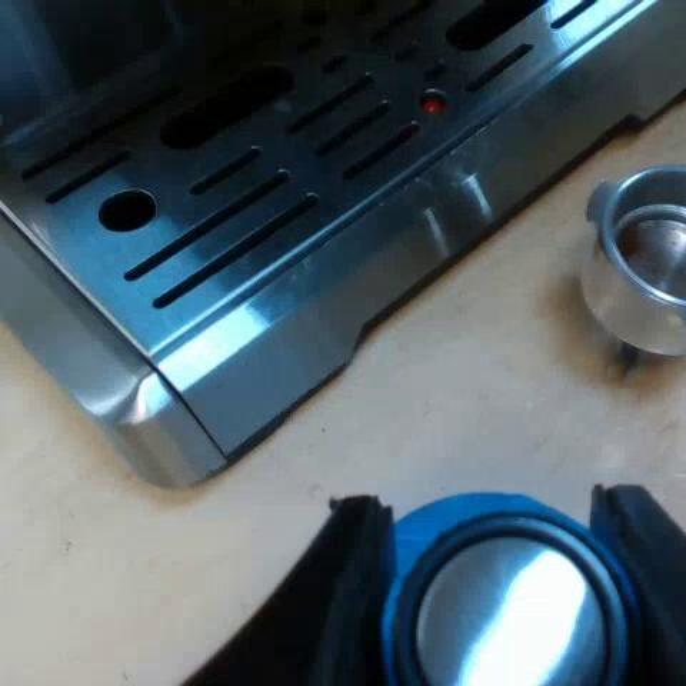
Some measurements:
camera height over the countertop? 0.283 m.
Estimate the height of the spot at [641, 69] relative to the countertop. 0.043 m.
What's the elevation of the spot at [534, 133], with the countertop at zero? 0.048 m.
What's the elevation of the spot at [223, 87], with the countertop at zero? 0.055 m.
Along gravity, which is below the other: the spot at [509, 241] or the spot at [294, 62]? The spot at [509, 241].
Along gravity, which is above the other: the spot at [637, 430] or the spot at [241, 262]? The spot at [241, 262].
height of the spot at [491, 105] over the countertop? 0.056 m.
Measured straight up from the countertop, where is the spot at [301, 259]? 0.055 m.
